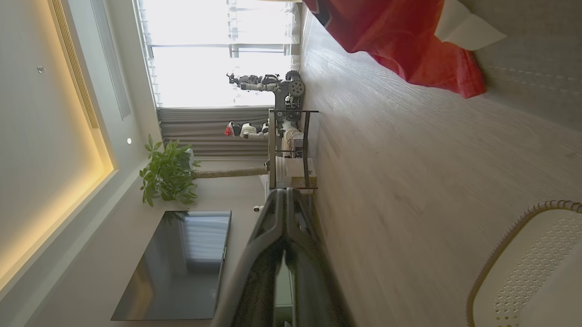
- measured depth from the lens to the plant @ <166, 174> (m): 3.67
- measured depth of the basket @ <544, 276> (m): 0.39
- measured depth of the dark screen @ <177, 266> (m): 2.48
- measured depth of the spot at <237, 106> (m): 4.06
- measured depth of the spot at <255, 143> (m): 4.23
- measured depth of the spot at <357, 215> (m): 1.52
